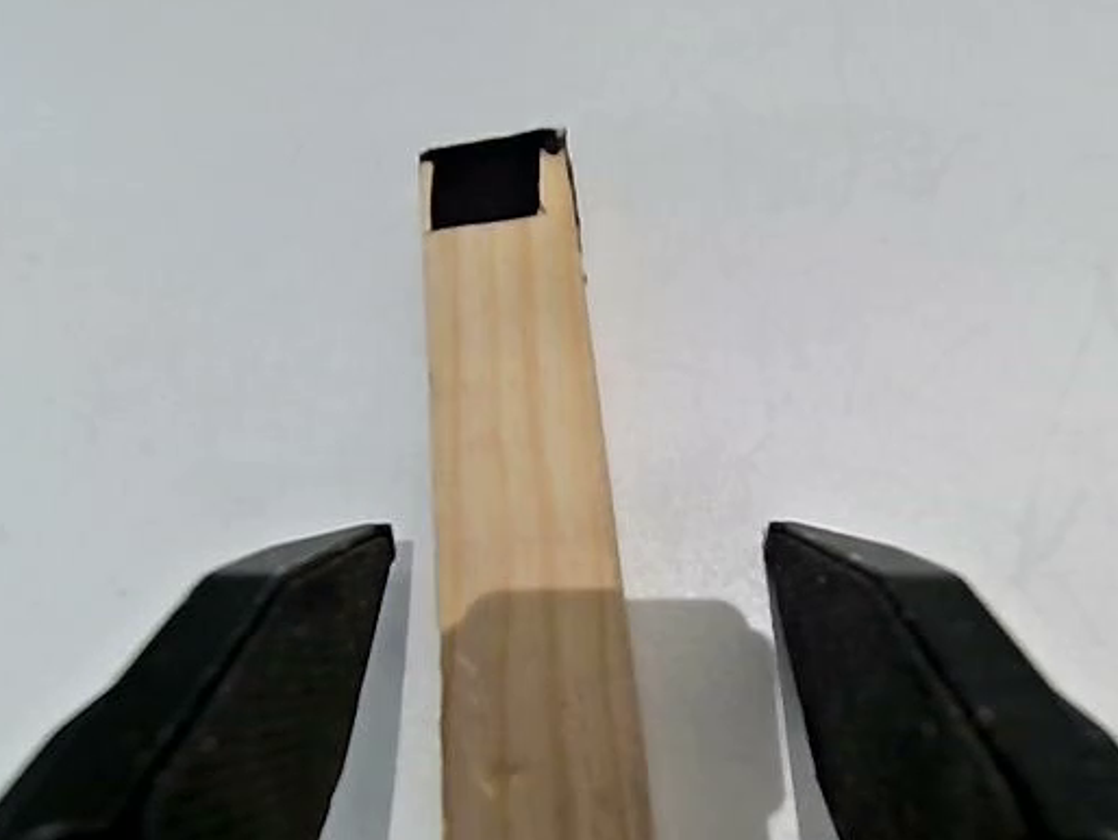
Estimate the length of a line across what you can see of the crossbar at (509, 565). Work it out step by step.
Physical size ≈ 2.6 cm
Opposite edges: (438, 574), (616, 554)
Size in the image = √((616 − 438)² + (574 − 554)²) = 179 px
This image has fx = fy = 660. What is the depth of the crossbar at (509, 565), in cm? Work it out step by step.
Depth = focal length × physical size ÷ size in the image = 660 × 2.6 ÷ 179 = 9.6 cm
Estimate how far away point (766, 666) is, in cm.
10.6
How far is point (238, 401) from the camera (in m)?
0.130
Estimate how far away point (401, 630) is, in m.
0.115
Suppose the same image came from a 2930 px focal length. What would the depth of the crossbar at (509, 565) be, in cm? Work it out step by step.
Depth = focal length × physical size ÷ size in the image = 2930 × 2.6 ÷ 179 = 42.6 cm
